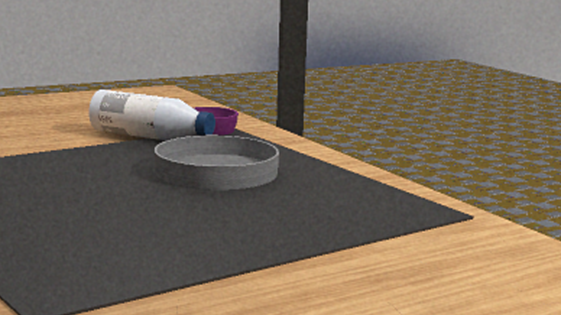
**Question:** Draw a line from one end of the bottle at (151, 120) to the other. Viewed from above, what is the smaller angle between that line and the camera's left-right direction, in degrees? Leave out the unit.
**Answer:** 23

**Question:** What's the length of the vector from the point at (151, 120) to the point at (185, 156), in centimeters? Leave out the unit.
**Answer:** 9.1

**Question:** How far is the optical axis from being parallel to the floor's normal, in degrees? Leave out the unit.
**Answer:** 75

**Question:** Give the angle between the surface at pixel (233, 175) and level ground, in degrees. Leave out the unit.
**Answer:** 88

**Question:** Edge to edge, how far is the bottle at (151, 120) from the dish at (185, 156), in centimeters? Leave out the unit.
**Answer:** 3.9

